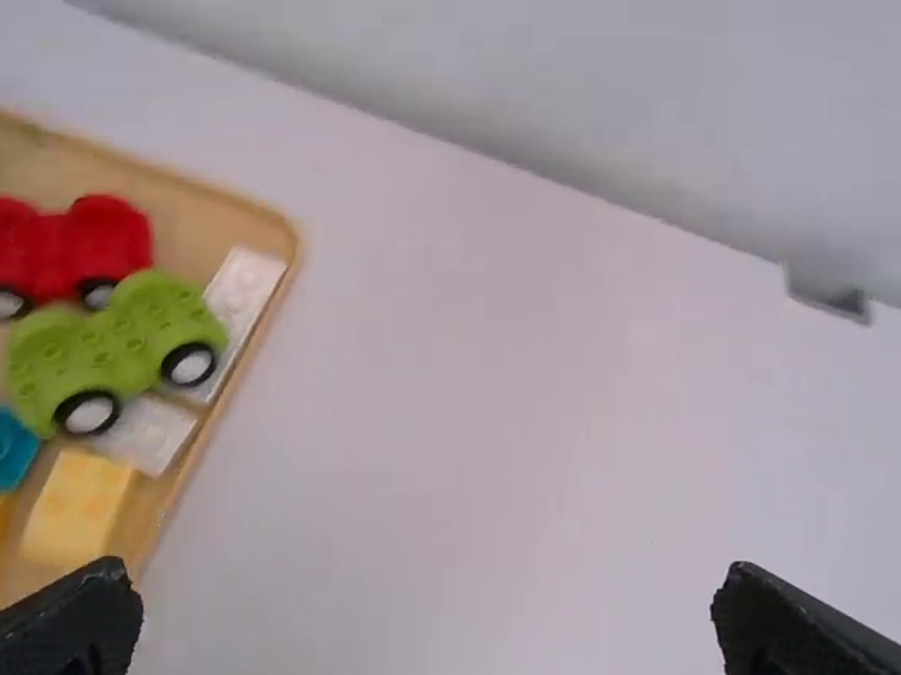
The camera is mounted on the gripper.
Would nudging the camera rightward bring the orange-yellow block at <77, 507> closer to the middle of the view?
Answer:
no
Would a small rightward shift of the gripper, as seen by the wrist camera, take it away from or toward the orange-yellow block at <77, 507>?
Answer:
away from
